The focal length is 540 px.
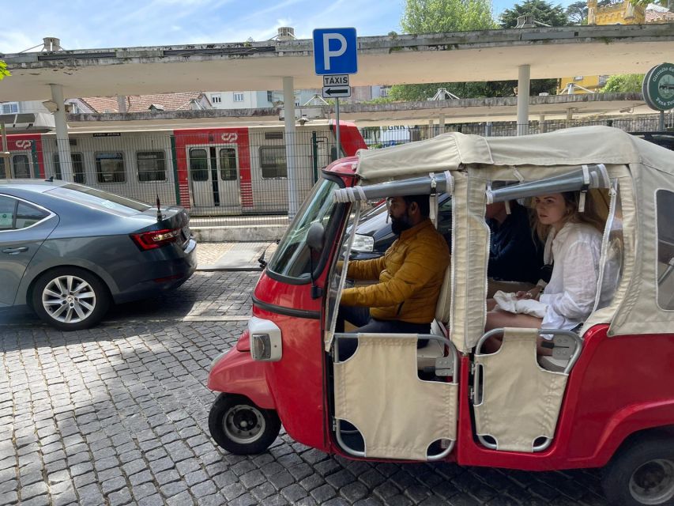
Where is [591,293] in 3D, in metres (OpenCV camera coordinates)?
(1.33, 0.21, 2.80)

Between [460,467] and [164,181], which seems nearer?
[460,467]

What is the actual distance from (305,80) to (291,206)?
404 cm

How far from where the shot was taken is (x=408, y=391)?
279 cm

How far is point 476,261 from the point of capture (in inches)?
104

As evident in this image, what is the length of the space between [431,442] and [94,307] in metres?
4.73

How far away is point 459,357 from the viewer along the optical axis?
2707 millimetres

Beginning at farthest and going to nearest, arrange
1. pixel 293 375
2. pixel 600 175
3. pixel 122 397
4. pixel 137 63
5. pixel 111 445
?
pixel 137 63 > pixel 122 397 > pixel 111 445 > pixel 293 375 > pixel 600 175

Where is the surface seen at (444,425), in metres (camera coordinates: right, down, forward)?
(0.56, 0.90, 2.79)

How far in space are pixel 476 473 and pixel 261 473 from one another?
1329 mm

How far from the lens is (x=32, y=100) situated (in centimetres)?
1767

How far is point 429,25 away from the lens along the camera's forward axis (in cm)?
4678

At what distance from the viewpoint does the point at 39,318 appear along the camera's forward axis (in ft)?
20.8

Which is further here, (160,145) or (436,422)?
(160,145)

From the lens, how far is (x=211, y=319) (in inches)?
253

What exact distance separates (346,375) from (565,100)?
23739 mm

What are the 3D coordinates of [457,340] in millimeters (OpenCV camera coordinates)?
(602, 438, 2689)

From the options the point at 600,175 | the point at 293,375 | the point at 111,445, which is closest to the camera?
the point at 600,175

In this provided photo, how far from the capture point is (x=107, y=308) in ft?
20.5

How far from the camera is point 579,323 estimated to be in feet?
9.25

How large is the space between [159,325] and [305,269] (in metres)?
3.93

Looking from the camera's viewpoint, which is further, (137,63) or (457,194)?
(137,63)

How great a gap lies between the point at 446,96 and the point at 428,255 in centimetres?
3048
